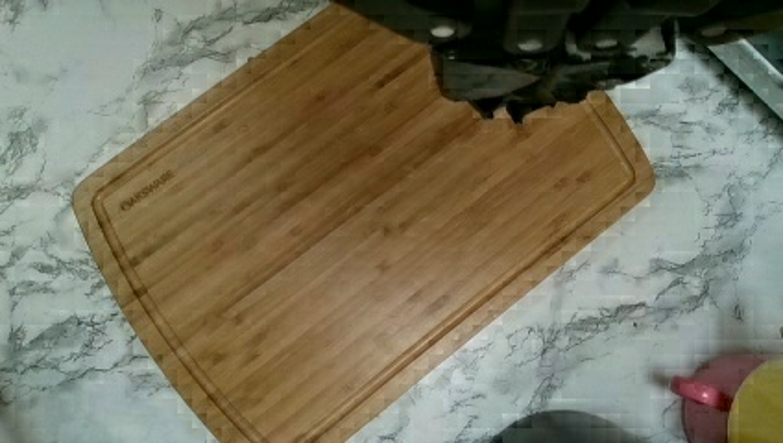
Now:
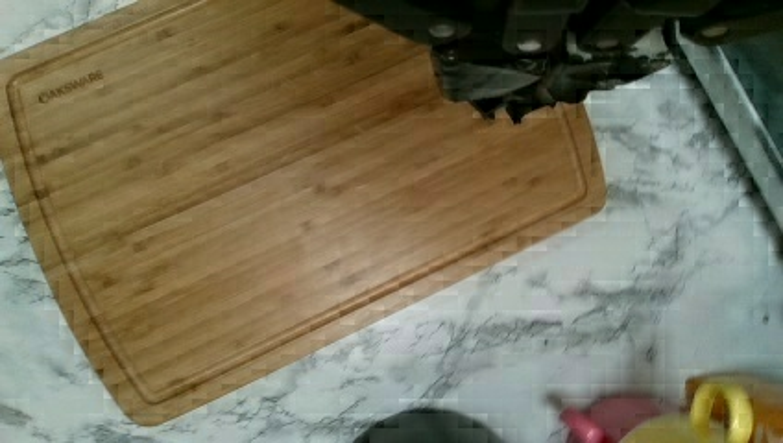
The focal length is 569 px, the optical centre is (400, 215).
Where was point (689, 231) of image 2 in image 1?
[741, 190]
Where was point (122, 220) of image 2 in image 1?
[218, 299]
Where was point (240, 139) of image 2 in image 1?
[307, 201]
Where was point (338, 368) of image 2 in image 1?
[444, 393]
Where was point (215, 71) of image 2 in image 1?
[271, 147]
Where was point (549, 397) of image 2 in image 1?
[653, 376]
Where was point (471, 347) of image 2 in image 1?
[565, 345]
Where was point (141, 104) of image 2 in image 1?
[213, 191]
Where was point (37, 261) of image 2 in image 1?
[149, 354]
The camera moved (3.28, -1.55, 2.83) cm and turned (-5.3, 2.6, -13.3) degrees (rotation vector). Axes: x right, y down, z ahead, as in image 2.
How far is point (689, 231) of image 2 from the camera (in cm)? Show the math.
Match in image 1: (741, 190)
Lens distortion: small
With the camera's turn undone = (741, 190) rotated by (5.3, -2.6, 13.3) degrees = (710, 213)
Parallax in x = 710 - 689 = 21 px
Pixels from centre = 710 - 400 = 310 px
Depth = (focal length · move right - pixels from centre · move ahead) / parallax = (569 · 3.28 - 310 · 2.83) / 21 = (1866.32 - 877.3) / 21 = 989.02 / 21 = 47.1 cm
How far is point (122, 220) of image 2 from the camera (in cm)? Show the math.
Match in image 1: (218, 299)
Lens distortion: small
With the camera's turn undone = (218, 299) rotated by (5.3, -2.6, 13.3) degrees = (182, 200)
Parallax in x = 182 - 122 = 60 px
Pixels from centre = 182 - 400 = -218 px
Depth = (focal length · move right - pixels from centre · move ahead) / parallax = (569 · 3.28 - (-218) · 2.83) / 60 = (1866.32 - (-616.94)) / 60 = 2483.26 / 60 = 41.4 cm
